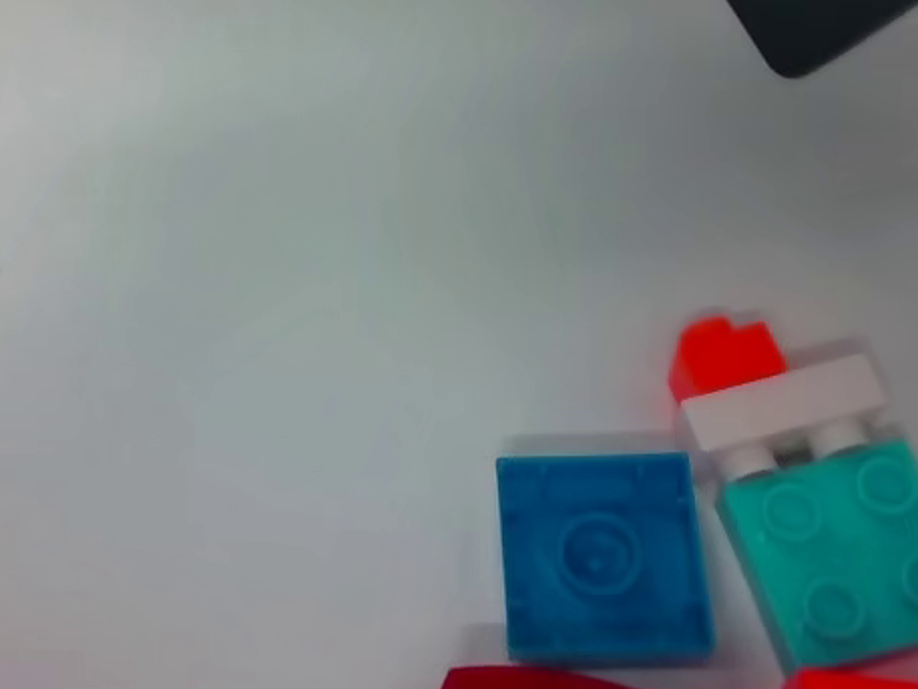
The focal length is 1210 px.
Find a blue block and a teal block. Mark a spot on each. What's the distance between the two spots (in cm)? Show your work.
Blue block: pixel (605, 553), depth ≈ 19.7 cm
Teal block: pixel (846, 553), depth ≈ 19.4 cm
Difference in the image plane ≈ 3.7 cm
Depth difference = 19.7 − 19.4 = 0.3 cm
Total distance = √(difference in the image plane² + depth difference²) = √(3.7² + 0.3²) = 3.7 cm
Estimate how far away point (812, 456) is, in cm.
20.6
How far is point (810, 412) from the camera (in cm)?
20.1
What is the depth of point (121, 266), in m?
0.248
